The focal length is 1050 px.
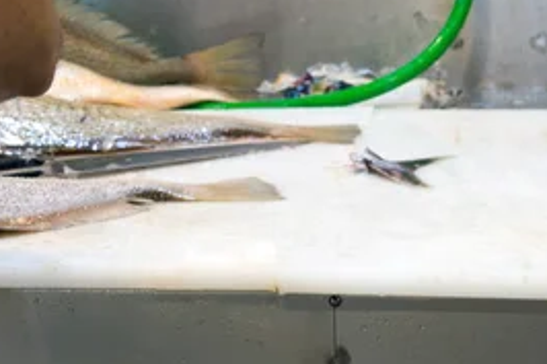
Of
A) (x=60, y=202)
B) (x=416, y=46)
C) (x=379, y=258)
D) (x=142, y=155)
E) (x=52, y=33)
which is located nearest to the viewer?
(x=52, y=33)

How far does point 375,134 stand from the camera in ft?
4.46

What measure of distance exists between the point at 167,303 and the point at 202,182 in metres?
0.32

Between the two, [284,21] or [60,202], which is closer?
[60,202]

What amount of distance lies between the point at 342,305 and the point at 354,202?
239 millimetres

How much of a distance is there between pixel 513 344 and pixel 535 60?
74cm

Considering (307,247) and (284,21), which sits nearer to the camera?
(307,247)

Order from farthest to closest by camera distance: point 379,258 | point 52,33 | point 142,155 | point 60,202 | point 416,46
point 416,46
point 142,155
point 60,202
point 379,258
point 52,33

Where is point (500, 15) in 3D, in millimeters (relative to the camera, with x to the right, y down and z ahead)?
(322, -238, 1512)

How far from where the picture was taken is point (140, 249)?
37.7 inches

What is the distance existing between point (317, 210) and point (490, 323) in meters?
0.26

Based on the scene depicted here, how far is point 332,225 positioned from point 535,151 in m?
0.35

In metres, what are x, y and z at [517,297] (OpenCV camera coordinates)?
(0.19, 0.09, 0.86)

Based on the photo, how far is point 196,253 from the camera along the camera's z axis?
3.07 ft

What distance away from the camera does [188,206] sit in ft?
3.65

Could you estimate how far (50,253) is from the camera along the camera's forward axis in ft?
3.13

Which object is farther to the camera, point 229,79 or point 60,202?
point 229,79

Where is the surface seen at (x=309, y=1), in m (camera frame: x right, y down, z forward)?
(0.05, -0.27, 1.56)

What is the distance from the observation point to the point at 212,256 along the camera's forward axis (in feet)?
3.05

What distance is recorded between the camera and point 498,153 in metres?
1.26

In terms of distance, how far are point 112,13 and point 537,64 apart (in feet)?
2.09

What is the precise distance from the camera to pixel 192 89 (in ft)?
5.04

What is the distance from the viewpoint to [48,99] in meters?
1.42
